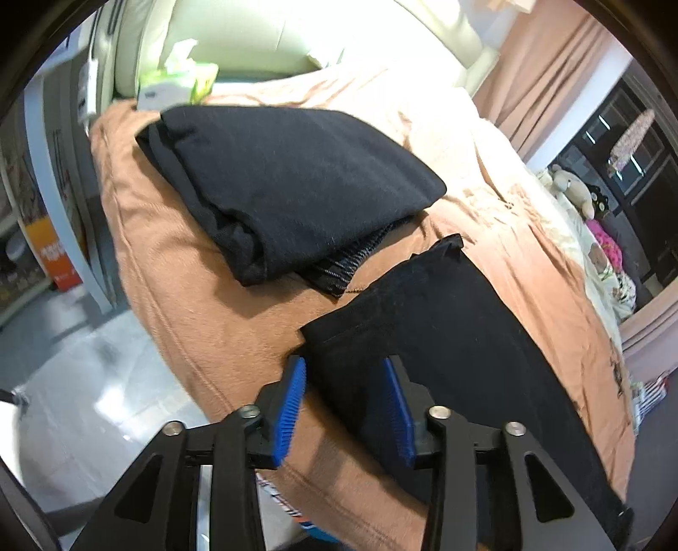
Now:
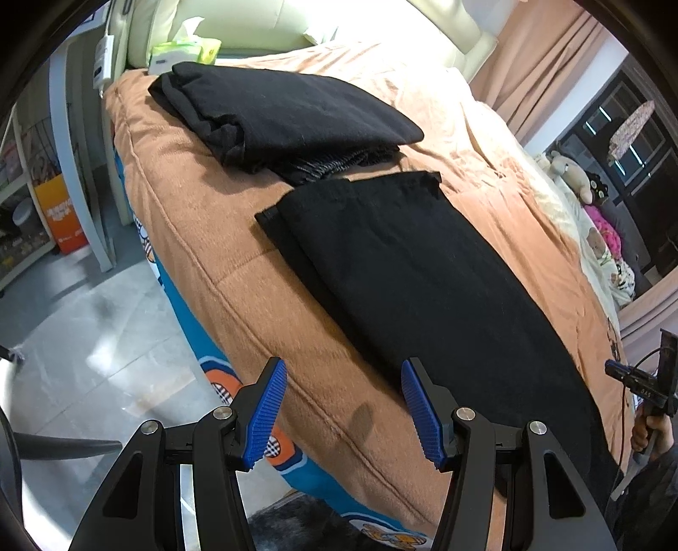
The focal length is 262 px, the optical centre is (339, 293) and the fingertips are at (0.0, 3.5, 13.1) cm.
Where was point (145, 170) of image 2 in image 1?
[142, 272]
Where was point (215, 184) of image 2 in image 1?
[232, 303]
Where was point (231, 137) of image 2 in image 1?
[247, 254]
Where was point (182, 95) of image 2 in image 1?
[176, 160]
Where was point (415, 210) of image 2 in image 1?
[439, 293]
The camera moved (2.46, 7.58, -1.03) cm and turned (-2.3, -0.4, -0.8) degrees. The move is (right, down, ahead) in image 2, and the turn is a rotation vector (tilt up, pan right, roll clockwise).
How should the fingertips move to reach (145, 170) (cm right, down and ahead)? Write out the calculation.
Same point in image 1: (142, 272)
Lens distortion: too large to triangulate
Depth ≈ 14.4 cm
Right of the camera ≈ -15.0 cm
Down from the camera ≈ -9.5 cm
From the fingertips = (right, down, depth) - fingertips = (-15.0, -9.5, 14.4) - (0.0, 3.5, 13.1) = (-15.0, -13.0, 1.3) cm
Would closing now pinch that exact spot? no
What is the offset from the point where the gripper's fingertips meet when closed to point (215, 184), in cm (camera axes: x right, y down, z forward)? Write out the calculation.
Same point in image 1: (232, 303)
Lens distortion: too large to triangulate
Depth ≈ 15.7 cm
Right of the camera ≈ -8.7 cm
Down from the camera ≈ -7.6 cm
From the fingertips = (right, down, depth) - fingertips = (-8.7, -7.6, 15.7) - (0.0, 3.5, 13.1) = (-8.7, -11.1, 2.6) cm
Would closing now pinch that exact spot? no
